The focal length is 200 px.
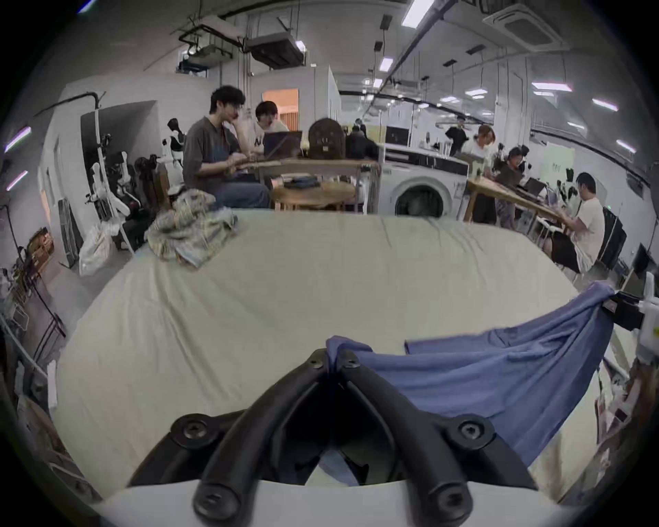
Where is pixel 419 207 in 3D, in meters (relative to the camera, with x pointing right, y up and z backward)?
(0.597, 0.382, -1.186)

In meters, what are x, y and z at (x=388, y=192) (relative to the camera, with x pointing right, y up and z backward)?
(0.366, 0.446, -1.132)

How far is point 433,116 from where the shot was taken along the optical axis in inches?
205.59

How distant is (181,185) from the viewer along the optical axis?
8.390ft

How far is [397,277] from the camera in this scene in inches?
18.92

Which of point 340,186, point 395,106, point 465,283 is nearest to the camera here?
point 465,283

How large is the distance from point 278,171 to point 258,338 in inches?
49.00

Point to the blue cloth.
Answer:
(463, 378)

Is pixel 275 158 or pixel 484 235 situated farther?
pixel 275 158

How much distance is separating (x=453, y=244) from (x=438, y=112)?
799.1 cm

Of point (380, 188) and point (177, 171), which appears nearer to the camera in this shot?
point (380, 188)

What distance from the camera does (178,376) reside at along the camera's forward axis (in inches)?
9.52

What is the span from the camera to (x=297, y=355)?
310 mm

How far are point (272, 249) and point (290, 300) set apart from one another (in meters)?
0.219

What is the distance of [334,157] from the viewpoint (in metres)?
1.085

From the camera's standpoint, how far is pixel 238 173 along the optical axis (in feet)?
3.972

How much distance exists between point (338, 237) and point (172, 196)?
348.0 centimetres

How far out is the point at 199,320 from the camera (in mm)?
345
